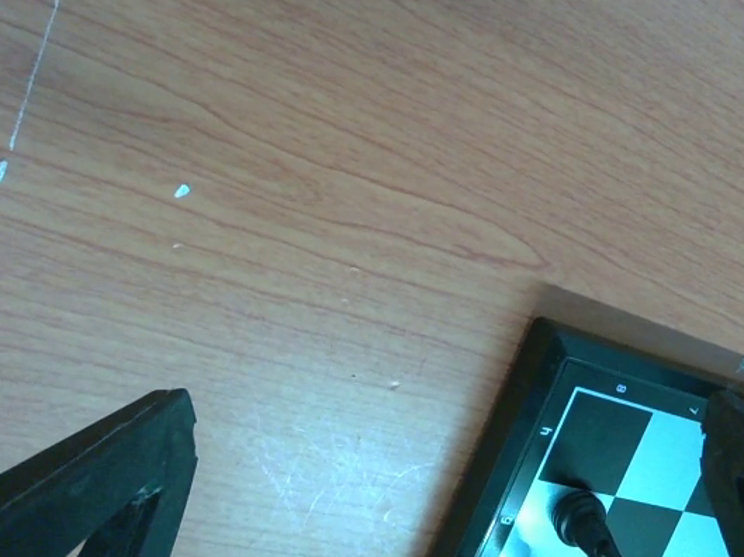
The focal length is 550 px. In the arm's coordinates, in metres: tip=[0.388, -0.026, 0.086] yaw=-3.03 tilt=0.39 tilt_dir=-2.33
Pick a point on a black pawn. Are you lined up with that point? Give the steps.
Black pawn: at (580, 515)
Spot straight below the gripper: (375, 298)
Gap right in the picture ~ 0.058 m
Gap up in the picture ~ -0.069 m
Picture right, in the arm's axes = (cos(yaw), sin(yaw)) = (cos(-3.03), sin(-3.03)) = (-0.994, -0.111)
Picture up, in the arm's axes = (-sin(yaw), cos(yaw)) = (0.111, -0.994)
Move = gap right * picture right + gap up * picture up = 0.058 * (-0.994, -0.111) + (-0.069) * (0.111, -0.994) = (-0.065, 0.062) m
New position = tip + move = (0.388, -0.026) + (-0.065, 0.062) = (0.323, 0.036) m
Length of the move = sqrt((-0.065)**2 + 0.062**2) = 0.090 m
Lined up (within 0.02 m)? 0.090 >= 0.02, so no
